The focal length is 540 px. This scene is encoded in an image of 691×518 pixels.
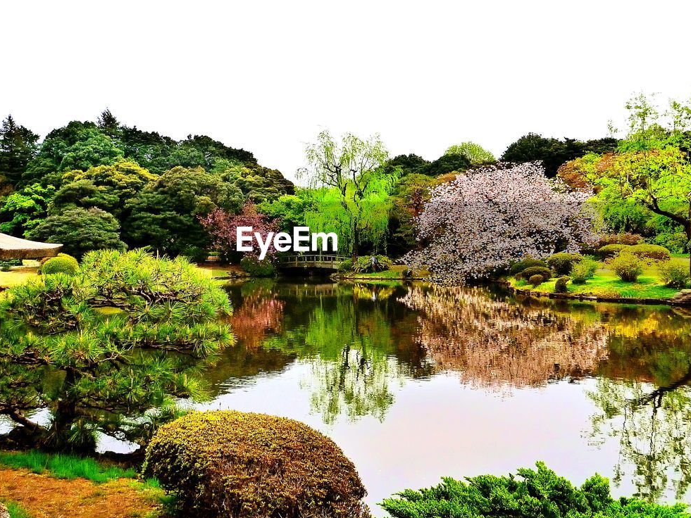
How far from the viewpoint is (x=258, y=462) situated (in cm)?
301

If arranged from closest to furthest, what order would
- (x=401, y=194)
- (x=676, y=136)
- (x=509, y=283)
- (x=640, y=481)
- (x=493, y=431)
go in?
(x=640, y=481), (x=493, y=431), (x=676, y=136), (x=509, y=283), (x=401, y=194)

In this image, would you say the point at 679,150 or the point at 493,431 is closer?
the point at 493,431

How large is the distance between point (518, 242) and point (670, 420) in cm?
1563

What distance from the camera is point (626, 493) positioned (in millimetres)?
3984

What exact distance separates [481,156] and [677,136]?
31.6 metres

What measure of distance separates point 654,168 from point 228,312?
13.7m

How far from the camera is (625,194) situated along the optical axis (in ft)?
49.3

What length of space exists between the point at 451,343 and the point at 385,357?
1.64 m

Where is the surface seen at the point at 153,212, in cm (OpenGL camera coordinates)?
(-925, 227, -2573)

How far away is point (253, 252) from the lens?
27367 millimetres

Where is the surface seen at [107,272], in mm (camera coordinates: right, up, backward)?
(-2168, -115, -4891)

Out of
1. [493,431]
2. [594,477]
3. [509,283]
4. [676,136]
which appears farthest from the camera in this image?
[509,283]

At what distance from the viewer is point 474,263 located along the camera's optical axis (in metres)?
21.5

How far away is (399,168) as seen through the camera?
2821cm

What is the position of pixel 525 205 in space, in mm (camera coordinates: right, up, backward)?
(7070, 2126, -20877)

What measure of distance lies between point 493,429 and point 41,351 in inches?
167

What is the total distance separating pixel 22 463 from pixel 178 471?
206 centimetres

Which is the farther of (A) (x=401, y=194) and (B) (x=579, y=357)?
(A) (x=401, y=194)

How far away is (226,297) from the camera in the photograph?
5.22 meters

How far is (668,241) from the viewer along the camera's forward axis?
15717mm

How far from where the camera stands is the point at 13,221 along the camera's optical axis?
2661 cm
